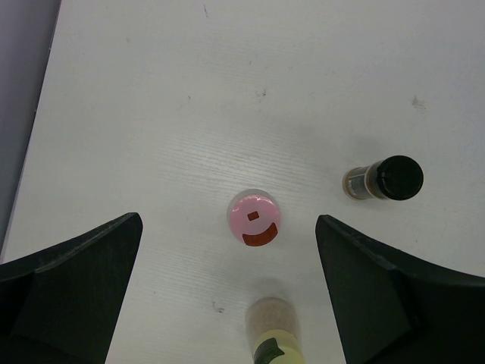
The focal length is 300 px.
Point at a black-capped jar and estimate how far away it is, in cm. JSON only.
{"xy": [395, 177], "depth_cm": 26.0}
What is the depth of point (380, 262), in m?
0.084
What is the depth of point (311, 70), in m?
0.373
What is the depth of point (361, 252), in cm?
9.5
